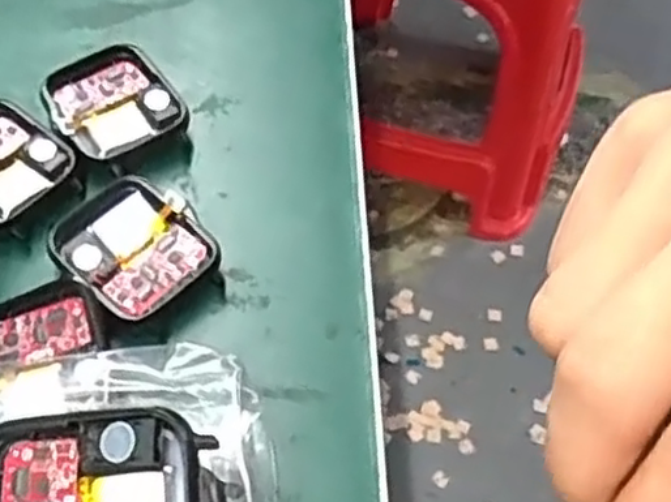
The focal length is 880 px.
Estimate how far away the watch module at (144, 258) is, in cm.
25.6
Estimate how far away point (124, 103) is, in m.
0.276
